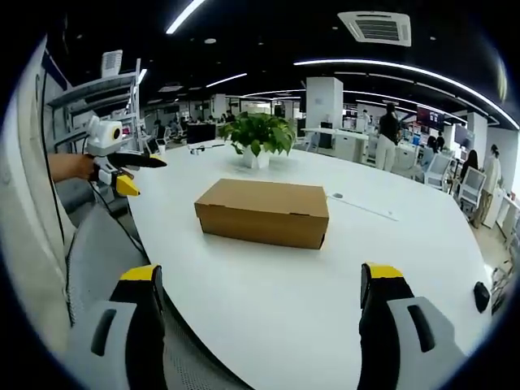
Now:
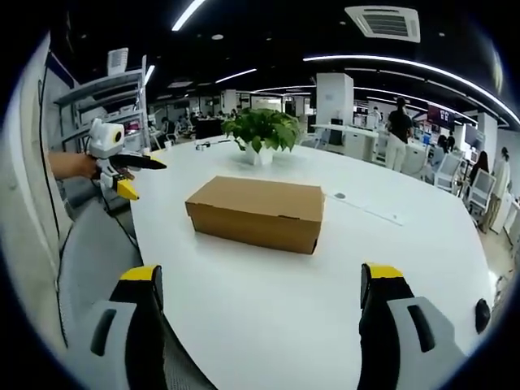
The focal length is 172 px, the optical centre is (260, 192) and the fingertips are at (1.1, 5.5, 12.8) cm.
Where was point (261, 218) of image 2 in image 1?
[271, 217]
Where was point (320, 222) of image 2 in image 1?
[328, 218]
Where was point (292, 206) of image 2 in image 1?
[299, 205]
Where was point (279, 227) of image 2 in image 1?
[288, 225]
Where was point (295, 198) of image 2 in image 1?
[301, 197]
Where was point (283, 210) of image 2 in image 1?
[291, 208]
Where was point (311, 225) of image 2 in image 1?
[320, 221]
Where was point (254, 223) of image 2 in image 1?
[265, 221]
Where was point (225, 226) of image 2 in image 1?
[235, 225]
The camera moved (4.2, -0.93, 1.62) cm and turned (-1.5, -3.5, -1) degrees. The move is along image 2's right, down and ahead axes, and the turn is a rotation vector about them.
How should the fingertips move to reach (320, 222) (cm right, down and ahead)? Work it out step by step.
Match in image 1: (328, 218)
Lens distortion: small
With the camera's turn undone = (328, 218) rotated by (1.5, 3.5, 1) degrees = (340, 215)
Parallax in x = 340 - 320 = 20 px
Pixels from centre = 340 - 260 = 80 px
Depth = (focal length * move right - pixels from centre * move ahead) / parallax = (172 * 4.2 - 80 * 1.62) / 20 = (722.4 - 129.6) / 20 = 592.8 / 20 = 29.6 cm
Right of the camera ~ 10.9 cm
Down from the camera ~ 5.5 cm
Offset = (right, down, depth) - fingertips = (10.9, 5.5, 29.6) - (1.1, 5.5, 12.8) = (9.8, 0.0, 16.8) cm
Is that point where the fingertips would close? no
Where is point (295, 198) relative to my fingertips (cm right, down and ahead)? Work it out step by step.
Match in image 1: (301, 197)
Lens distortion: small
With the camera's turn undone = (301, 197) rotated by (1.5, 3.5, 1) degrees = (312, 193)
Parallax in x = 312 - 295 = 17 px
Pixels from centre = 312 - 260 = 52 px
Depth = (focal length * move right - pixels from centre * move ahead) / parallax = (172 * 4.2 - 52 * 1.62) / 17 = (722.4 - 84.24) / 17 = 638.16 / 17 = 37.5 cm
Right of the camera = (x - centre x) * depth / focal length = (295 - 260) * 37.5 / 172 = 7.6 cm
Down from the camera = (y - centre y) * depth / focal length = (198 - 192) * 37.5 / 172 = 1.3 cm
Offset = (right, down, depth) - fingertips = (7.6, 1.3, 37.5) - (1.1, 5.5, 12.8) = (6.5, -4.2, 24.7) cm
Is that point where the fingertips would close? no
